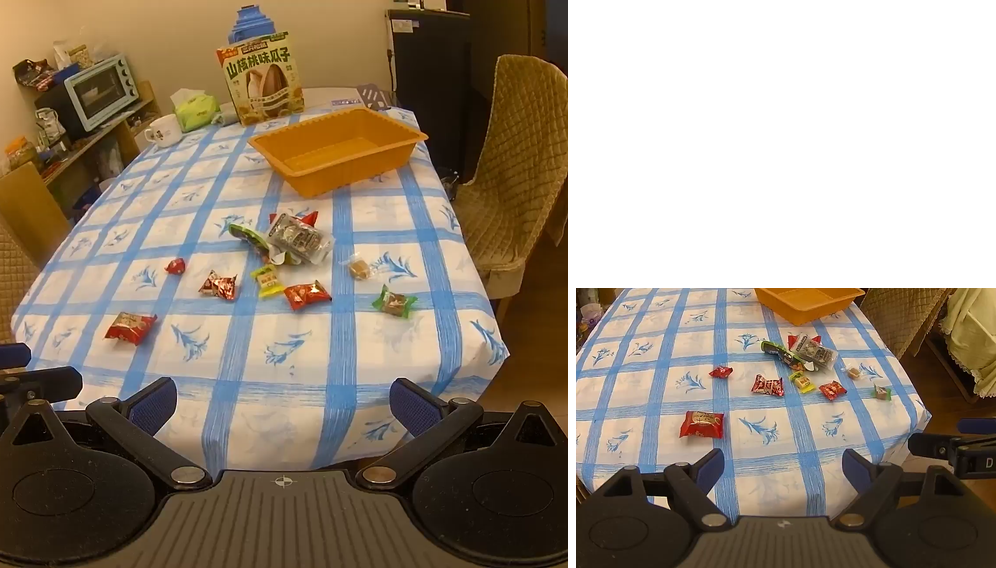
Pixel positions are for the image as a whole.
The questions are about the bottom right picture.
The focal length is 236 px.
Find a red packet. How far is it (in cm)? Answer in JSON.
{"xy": [701, 424], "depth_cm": 32.3}
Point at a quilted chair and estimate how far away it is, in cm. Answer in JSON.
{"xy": [903, 296], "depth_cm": 91.7}
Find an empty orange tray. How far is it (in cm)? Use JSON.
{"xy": [805, 293], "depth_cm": 68.7}
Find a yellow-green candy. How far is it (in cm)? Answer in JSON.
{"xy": [803, 382], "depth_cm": 42.4}
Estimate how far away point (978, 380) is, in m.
1.402
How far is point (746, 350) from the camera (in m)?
0.479
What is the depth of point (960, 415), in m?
1.450
